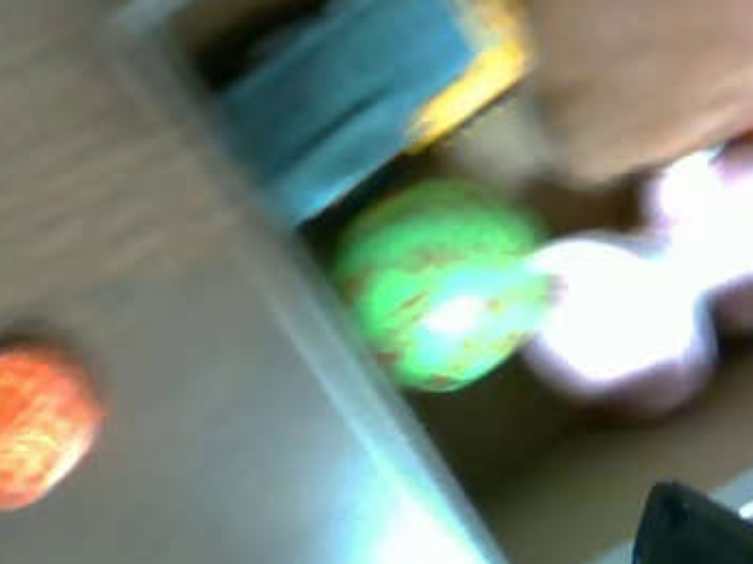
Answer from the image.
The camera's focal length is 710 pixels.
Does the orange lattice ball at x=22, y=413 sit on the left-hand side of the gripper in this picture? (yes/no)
Yes.

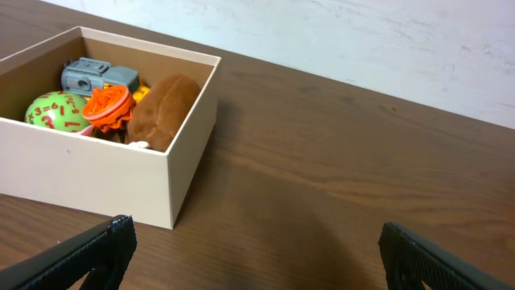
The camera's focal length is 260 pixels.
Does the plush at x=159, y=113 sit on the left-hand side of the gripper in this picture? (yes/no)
Yes.

